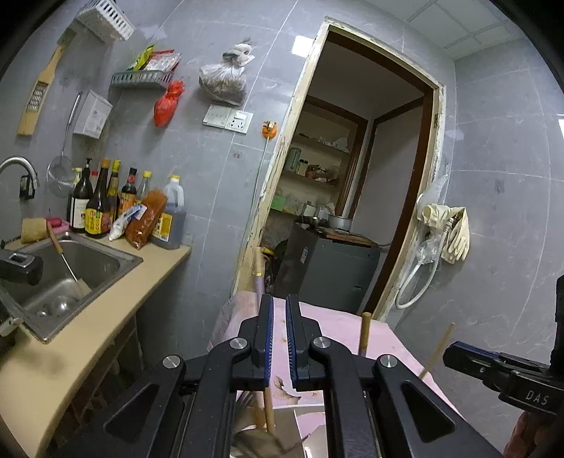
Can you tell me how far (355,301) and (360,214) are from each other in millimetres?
797

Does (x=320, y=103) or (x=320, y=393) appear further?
(x=320, y=103)

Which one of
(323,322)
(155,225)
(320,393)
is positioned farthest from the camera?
(155,225)

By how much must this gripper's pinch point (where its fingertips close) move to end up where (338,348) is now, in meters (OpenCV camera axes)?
(0.023, 0.004, -0.056)

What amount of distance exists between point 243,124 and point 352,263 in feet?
3.276

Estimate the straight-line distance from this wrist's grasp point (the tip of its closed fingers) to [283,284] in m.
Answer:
1.465

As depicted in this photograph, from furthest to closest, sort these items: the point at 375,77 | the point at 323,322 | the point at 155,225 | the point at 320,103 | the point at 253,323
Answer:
1. the point at 320,103
2. the point at 375,77
3. the point at 155,225
4. the point at 323,322
5. the point at 253,323

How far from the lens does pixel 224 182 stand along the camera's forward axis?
74.2cm

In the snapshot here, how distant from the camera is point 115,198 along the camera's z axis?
2.012 feet

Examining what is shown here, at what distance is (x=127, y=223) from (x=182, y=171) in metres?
0.275

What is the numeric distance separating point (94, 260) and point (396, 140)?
1934 mm

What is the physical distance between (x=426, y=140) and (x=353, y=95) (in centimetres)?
121.1

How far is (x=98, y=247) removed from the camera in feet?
1.628

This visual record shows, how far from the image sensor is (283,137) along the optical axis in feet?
2.395

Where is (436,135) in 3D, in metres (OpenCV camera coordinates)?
(0.799, -0.557, 0.771)

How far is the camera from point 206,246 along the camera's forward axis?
0.792 m

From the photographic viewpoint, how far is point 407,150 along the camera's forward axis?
1224 millimetres

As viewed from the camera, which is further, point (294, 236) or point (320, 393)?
point (294, 236)

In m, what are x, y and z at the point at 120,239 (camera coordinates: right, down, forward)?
(-0.549, -0.022, 0.608)

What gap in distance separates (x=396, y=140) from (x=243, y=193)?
137.7 centimetres

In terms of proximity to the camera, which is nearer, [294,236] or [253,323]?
[253,323]

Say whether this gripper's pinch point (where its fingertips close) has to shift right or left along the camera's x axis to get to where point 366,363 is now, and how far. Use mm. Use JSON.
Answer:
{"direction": "right", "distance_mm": 34}

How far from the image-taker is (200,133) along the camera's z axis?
0.681 metres

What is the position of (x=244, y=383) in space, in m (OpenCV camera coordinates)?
(-0.012, 0.050, 0.066)

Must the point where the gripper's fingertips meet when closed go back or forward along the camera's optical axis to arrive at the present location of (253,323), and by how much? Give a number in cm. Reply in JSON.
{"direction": "back", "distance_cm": 3.4}

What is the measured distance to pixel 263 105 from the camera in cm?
68.2

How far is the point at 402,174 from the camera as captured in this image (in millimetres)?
1268
